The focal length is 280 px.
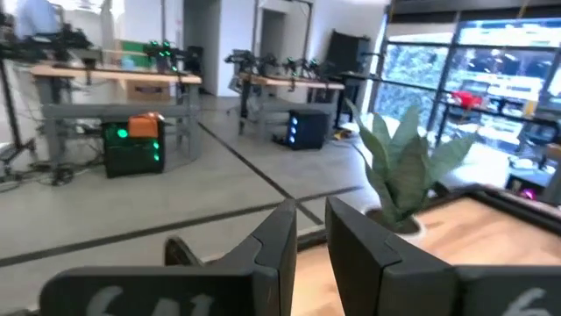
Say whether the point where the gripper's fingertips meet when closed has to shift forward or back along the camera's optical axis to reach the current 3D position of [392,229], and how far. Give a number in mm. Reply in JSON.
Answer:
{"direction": "forward", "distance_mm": 300}

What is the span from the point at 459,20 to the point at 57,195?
5.369 meters

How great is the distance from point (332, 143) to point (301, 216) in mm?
2252

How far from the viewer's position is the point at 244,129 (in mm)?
4394

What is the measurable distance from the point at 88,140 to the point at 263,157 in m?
1.768

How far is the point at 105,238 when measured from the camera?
1.740 meters

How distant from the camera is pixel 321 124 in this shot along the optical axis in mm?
3681

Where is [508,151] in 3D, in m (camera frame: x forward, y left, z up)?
(3.925, -3.148, 0.132)

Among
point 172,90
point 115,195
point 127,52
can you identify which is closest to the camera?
point 115,195

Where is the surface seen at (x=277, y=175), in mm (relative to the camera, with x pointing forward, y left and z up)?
(2912, 61, -154)

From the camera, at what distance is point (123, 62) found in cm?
260.7

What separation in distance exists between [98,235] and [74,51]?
70.17 inches

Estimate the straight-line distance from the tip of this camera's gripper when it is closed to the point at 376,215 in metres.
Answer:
0.351

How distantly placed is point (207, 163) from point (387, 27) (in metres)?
3.986

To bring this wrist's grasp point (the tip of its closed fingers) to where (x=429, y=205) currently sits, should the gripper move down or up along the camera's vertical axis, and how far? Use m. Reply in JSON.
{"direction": "down", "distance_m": 0.084}

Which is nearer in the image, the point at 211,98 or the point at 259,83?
the point at 259,83

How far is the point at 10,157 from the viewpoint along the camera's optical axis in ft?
7.601

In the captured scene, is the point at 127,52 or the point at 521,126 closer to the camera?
the point at 127,52

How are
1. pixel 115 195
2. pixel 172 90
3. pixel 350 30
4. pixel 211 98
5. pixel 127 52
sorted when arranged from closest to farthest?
pixel 115 195, pixel 127 52, pixel 172 90, pixel 350 30, pixel 211 98

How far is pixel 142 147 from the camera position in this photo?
98.69 inches

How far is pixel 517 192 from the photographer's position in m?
2.312

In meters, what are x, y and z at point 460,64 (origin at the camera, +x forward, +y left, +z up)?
(4.240, -2.670, 1.450)

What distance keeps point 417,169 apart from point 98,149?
9.801ft

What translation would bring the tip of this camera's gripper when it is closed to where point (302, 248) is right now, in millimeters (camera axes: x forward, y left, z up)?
(349, -21, -123)

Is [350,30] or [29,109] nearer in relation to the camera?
[29,109]

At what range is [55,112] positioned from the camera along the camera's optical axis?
2.249 metres

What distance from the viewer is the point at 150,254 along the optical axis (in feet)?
5.442
